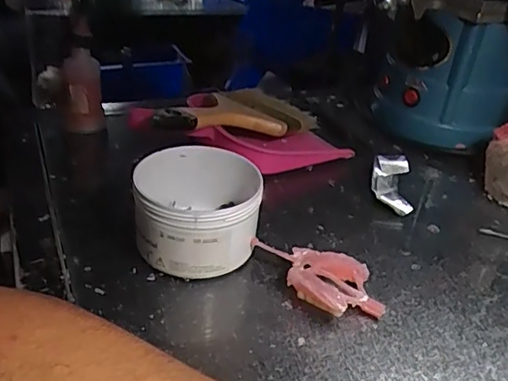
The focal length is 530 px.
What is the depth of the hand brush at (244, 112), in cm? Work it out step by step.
Opposite edges: (153, 114), (316, 126)
Physical span across the line of sight ≈ 16.6 cm
Span in the image = sqrt((316 - 153)^2 + (126 - 114)^2) = 163 px
Depth = focal length * physical span / span in the image = 530 * 16.6 / 163 = 54.0 cm
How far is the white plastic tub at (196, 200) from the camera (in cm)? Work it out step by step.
Opposite edges: (197, 145), (197, 279)
Physical span across the line of sight ≈ 10.0 cm
Span in the image = 279 - 145 = 134 px
Depth = focal length * physical span / span in the image = 530 * 10.0 / 134 = 39.6 cm
